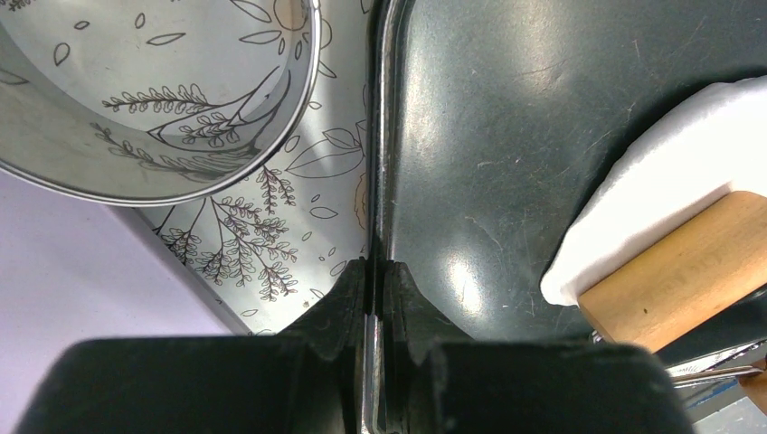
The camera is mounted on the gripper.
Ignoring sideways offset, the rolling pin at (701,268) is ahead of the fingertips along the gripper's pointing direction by 0.018 metres.
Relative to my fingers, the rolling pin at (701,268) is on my right.
